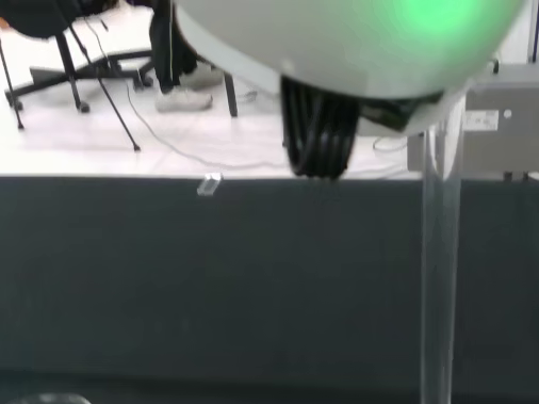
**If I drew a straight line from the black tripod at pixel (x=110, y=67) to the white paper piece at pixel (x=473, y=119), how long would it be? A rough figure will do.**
My estimate is 2.29 m.

